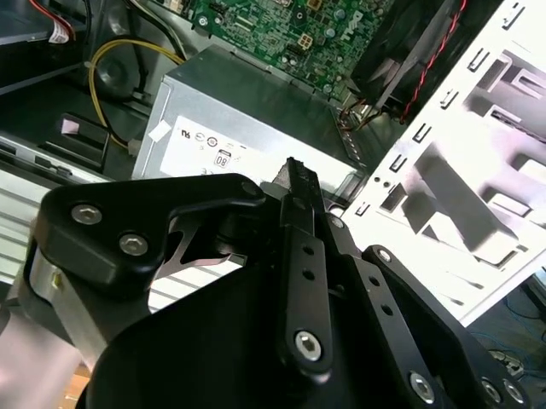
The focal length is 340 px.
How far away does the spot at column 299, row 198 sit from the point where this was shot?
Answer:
13.0 centimetres
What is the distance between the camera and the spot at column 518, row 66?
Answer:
30.7 centimetres
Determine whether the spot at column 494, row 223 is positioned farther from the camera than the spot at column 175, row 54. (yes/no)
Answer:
no
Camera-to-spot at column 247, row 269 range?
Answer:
9.0 centimetres
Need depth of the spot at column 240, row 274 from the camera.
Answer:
8.7 centimetres
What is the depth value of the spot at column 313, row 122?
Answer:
26.3 centimetres
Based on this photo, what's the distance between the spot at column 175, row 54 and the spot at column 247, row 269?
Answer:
27.6 centimetres
